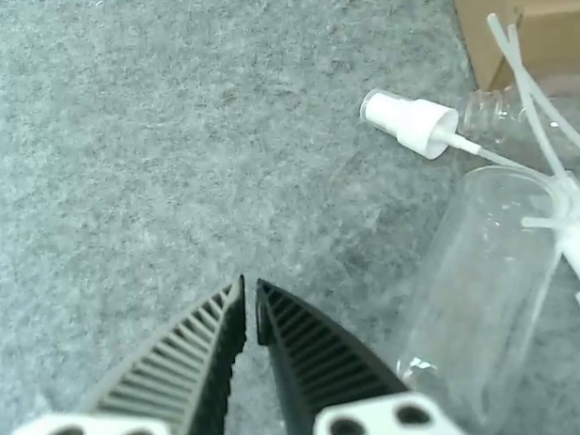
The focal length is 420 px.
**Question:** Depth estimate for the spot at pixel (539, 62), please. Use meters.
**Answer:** 0.185

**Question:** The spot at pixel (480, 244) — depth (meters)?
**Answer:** 0.178

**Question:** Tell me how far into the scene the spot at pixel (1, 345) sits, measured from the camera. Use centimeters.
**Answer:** 19.0

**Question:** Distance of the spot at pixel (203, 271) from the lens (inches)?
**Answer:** 7.6

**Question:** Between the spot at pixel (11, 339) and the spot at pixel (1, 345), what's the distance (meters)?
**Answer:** 0.005

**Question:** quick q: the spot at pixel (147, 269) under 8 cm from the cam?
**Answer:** no

